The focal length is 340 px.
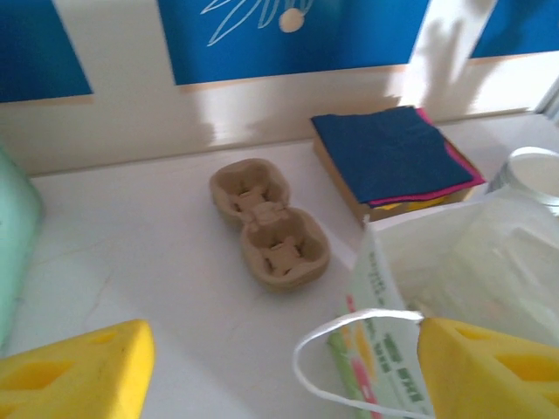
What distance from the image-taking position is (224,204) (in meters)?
0.480

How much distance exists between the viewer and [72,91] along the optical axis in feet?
1.710

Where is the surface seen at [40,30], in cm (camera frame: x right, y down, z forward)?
(-31.7, -23.6, 45.1)

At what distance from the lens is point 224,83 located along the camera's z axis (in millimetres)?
570

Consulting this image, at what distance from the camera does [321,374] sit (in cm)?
40.6

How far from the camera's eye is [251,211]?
477 millimetres

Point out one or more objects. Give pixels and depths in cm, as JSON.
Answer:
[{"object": "white paper bag", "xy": [472, 263], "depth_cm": 30.3}, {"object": "pulp cup carrier", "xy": [269, 225], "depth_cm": 46.6}]

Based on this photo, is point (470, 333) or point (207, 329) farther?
point (207, 329)

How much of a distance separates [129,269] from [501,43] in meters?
0.757

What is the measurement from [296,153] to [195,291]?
321mm

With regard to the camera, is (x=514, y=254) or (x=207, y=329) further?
(x=207, y=329)

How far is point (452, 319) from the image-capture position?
0.355 meters

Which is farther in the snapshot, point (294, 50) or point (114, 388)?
point (294, 50)

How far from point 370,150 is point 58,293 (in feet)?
1.644

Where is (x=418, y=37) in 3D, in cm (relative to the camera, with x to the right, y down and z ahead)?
(23.9, -29.7, 58.8)

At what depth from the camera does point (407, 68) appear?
2.071 ft

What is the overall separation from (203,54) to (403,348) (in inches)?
19.39

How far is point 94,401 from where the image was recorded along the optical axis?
67 mm
